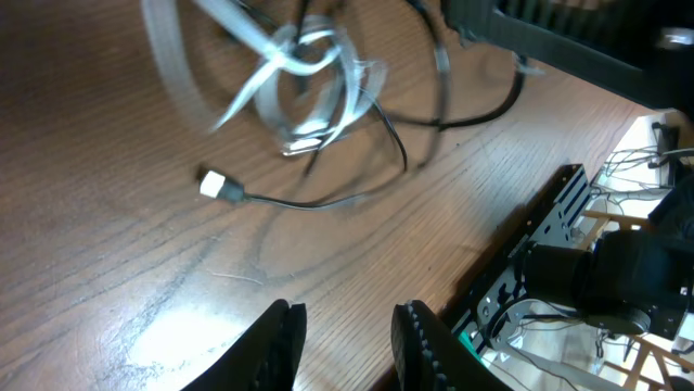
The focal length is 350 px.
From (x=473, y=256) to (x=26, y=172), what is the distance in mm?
387

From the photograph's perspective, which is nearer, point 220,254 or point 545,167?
point 220,254

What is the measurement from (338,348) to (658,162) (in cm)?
428.5

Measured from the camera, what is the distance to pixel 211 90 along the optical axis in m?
0.240

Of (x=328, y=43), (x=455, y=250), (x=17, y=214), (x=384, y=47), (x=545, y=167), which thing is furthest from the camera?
(x=545, y=167)

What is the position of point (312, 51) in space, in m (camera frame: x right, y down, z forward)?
(-0.030, -0.116, 0.283)

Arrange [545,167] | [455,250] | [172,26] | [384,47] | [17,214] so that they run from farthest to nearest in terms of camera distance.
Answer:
[545,167] > [455,250] > [384,47] > [172,26] > [17,214]

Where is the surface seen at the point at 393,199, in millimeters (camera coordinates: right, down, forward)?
(40, 3, 332)

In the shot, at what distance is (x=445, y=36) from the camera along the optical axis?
14.69 inches

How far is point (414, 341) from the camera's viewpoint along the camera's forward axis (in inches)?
3.20

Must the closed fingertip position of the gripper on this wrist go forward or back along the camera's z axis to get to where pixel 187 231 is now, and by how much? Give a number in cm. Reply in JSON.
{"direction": "forward", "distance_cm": 13.6}

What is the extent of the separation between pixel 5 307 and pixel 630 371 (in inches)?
132.18

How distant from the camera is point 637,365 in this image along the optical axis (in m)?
2.479

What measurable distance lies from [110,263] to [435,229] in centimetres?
27.8

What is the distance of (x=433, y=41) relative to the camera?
362 millimetres

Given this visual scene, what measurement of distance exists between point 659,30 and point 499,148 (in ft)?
1.127

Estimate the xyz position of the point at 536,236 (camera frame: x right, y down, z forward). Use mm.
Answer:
(223, 48, 421)

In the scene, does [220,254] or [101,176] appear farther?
[220,254]

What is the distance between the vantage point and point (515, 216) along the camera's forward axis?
1.469 ft

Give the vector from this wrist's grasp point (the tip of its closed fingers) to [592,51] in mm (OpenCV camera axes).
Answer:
(73, -76, 8)

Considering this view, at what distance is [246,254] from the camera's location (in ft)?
0.832

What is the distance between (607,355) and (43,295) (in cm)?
355.4

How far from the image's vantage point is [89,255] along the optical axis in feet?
0.662

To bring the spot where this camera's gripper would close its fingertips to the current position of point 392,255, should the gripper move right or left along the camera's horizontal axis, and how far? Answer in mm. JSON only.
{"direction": "right", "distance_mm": 40}

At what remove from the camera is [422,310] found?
8.7 centimetres

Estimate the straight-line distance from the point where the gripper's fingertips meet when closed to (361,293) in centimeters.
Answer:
22.3

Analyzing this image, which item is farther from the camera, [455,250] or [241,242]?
[455,250]
